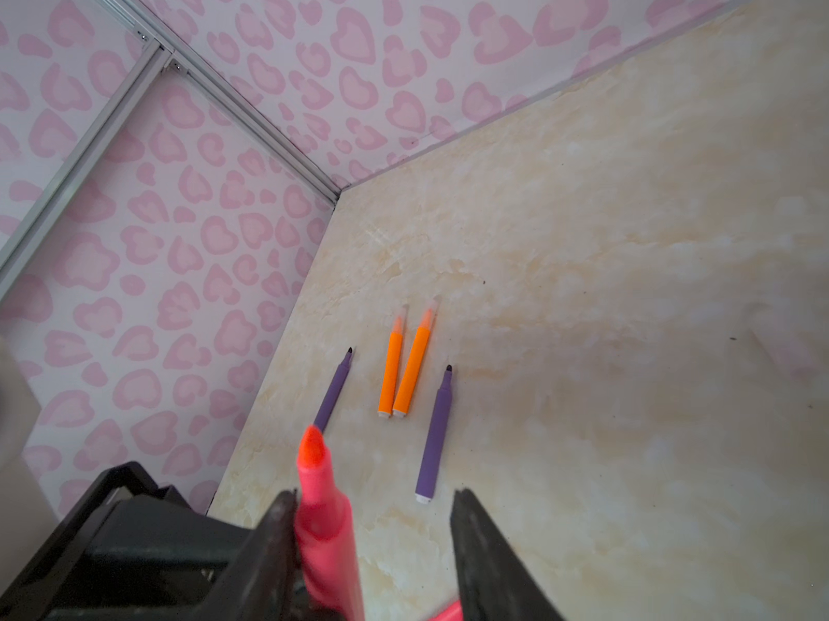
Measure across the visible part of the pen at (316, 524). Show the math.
Actual size ≈ 1.4 cm
Opposite edges: (294, 527), (352, 520)
Size in pixels = √((352 − 294)² + (527 − 520)²) = 58 px
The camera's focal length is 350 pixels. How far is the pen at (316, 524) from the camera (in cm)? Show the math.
Distance = focal length × actual size ÷ size in pixels = 350 × 1.4 ÷ 58 = 8.4 cm
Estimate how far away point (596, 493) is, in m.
0.237
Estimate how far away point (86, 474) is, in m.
0.560
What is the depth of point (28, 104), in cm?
51.7
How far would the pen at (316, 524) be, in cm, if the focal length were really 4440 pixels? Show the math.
Distance = focal length × actual size ÷ size in pixels = 4440 × 1.4 ÷ 58 = 107.2 cm
